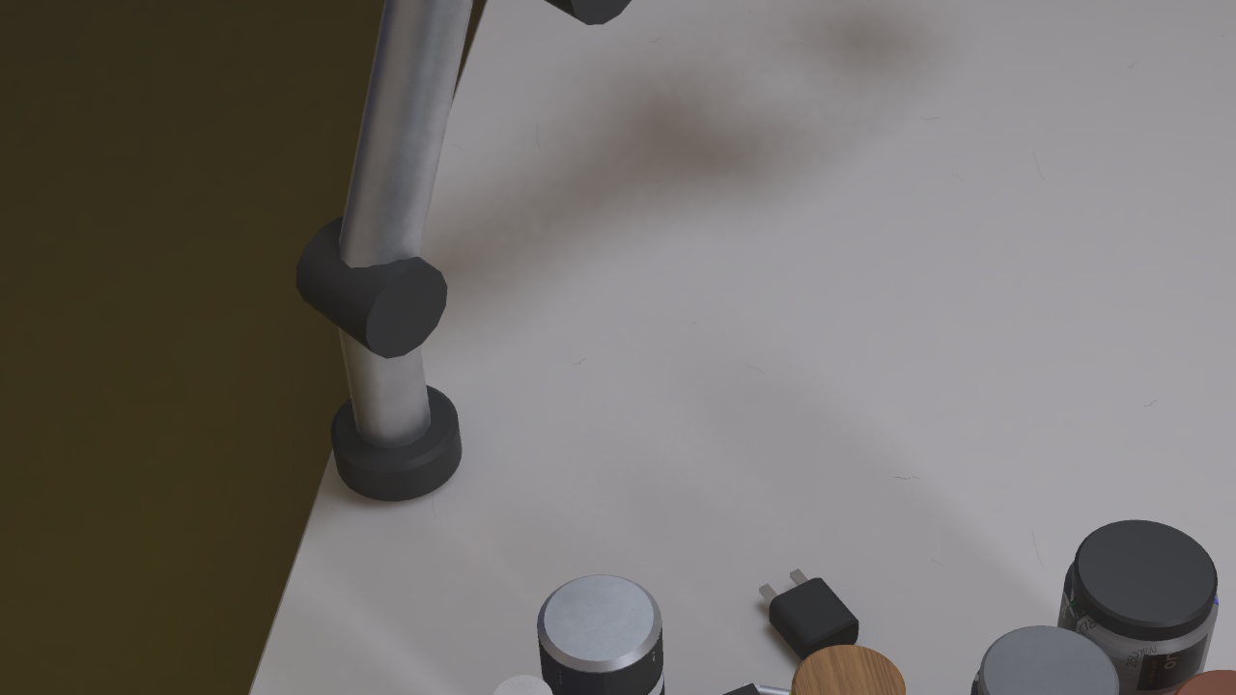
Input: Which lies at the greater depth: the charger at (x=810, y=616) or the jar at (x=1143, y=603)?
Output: For the charger at (x=810, y=616) versus the jar at (x=1143, y=603), the deeper object is the charger.
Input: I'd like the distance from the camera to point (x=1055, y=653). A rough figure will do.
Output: The distance between the camera and point (x=1055, y=653) comes out to 103 cm.
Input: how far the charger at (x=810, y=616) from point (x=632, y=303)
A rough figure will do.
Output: The 3D distance between the charger at (x=810, y=616) and point (x=632, y=303) comes to 32 cm.
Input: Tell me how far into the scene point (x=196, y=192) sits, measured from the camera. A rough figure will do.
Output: Point (x=196, y=192) sits 279 cm from the camera.
